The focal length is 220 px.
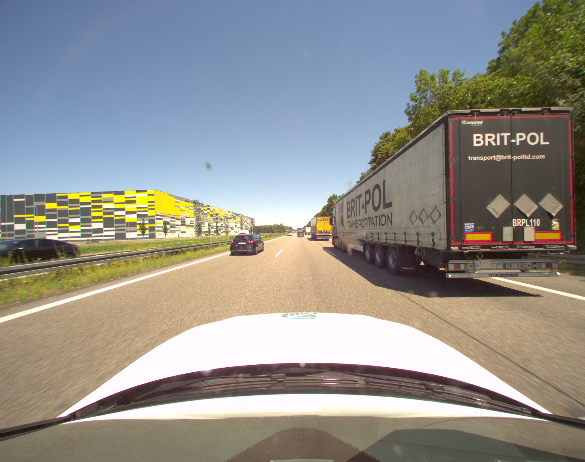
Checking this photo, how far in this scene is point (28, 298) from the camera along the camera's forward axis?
516 centimetres

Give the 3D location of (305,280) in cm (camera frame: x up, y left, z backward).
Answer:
(-155, -29, -681)

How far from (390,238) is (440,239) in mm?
2544

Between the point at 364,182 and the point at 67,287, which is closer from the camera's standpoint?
the point at 67,287

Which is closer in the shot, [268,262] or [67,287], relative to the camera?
[67,287]

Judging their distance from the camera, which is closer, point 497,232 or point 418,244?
point 497,232

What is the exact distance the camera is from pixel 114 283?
6688 millimetres

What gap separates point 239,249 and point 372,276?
7.74 meters

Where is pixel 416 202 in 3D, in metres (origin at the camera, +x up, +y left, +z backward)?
(0.72, -3.21, -5.83)

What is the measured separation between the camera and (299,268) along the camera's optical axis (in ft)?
30.2

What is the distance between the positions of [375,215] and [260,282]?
5.27 meters

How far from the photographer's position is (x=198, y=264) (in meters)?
10.9

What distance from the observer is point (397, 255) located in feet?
24.0

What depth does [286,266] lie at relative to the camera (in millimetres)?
9666

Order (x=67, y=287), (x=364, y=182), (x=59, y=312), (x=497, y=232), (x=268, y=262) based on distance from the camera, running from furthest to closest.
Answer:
(x=268, y=262) > (x=364, y=182) > (x=67, y=287) > (x=59, y=312) > (x=497, y=232)

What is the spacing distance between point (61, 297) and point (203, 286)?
10.6 feet

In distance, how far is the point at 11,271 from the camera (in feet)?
20.0

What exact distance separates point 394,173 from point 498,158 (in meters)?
3.63

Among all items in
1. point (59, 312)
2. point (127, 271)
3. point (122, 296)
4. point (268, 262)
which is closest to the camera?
point (59, 312)

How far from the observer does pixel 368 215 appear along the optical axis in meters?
9.68

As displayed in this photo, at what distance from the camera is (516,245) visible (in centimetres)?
351

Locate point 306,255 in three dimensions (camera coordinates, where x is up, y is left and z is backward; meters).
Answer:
(-1.63, -0.60, -13.80)

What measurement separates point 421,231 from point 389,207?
6.81 ft
